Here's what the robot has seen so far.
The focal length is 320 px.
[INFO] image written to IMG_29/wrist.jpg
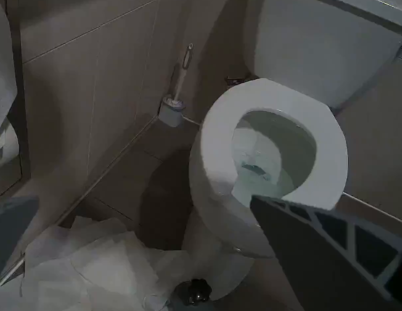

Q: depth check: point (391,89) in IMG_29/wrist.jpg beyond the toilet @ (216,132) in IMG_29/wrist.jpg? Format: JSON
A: {"answer": true}
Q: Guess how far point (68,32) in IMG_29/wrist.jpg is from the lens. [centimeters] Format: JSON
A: {"answer_cm": 57.0}
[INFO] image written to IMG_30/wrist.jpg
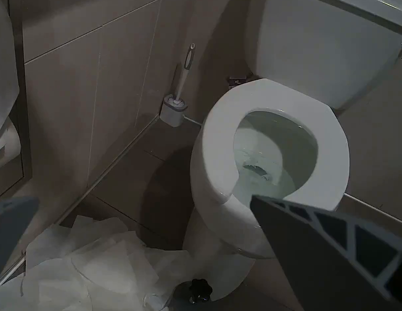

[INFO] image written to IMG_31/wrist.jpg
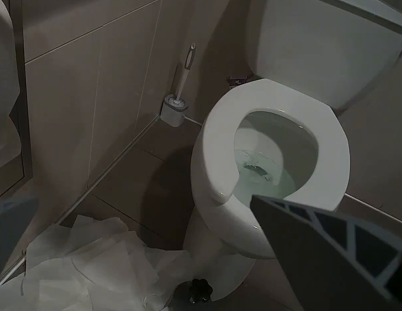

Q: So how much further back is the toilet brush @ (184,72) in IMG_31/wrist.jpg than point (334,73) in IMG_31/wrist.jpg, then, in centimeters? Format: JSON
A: {"answer_cm": 36.8}
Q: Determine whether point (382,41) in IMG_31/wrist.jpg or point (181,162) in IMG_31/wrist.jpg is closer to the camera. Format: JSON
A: {"answer": "point (382,41) in IMG_31/wrist.jpg"}
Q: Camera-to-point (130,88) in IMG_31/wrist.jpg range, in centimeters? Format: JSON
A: {"answer_cm": 99.2}
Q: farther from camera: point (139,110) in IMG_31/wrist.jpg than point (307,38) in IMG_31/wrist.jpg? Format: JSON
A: {"answer": true}
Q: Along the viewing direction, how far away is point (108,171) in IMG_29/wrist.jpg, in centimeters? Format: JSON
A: {"answer_cm": 116.0}
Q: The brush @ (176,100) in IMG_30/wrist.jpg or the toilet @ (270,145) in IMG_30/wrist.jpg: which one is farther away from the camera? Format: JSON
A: {"answer": "brush"}
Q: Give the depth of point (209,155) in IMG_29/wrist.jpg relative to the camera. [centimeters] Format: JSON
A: {"answer_cm": 69.1}
